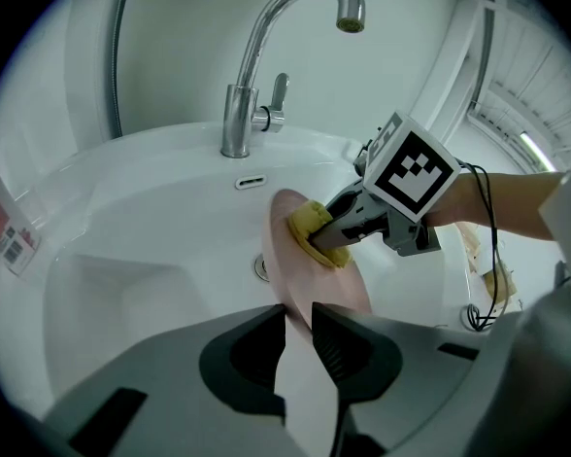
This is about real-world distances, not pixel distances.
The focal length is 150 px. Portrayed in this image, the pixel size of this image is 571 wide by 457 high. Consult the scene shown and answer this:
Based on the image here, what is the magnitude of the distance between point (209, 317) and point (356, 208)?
0.823 ft

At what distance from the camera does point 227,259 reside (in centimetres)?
25.3

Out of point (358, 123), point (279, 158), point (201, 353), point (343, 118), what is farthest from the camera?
point (358, 123)

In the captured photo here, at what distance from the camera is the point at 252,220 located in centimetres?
26.6

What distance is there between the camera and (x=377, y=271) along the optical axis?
316 mm

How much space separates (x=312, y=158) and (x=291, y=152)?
0.049m

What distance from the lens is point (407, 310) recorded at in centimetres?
26.4

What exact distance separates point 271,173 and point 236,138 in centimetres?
7.8

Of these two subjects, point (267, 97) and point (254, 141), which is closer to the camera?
point (254, 141)

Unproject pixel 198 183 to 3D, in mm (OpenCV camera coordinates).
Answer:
(-115, -60, 177)

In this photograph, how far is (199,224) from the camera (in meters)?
0.207

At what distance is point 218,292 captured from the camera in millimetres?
215

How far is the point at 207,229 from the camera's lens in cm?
22.0

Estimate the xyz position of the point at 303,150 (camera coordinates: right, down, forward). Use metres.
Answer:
(0.041, -0.189, 0.328)

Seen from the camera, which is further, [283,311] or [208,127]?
[208,127]

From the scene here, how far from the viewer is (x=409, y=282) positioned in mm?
310

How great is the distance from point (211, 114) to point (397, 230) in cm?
46.9

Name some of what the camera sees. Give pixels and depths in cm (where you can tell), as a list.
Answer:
- chrome tap (238,117): 17.8 cm
- white sink basin (148,234)
- cloth (311,228): 19.1 cm
- drain (261,267)
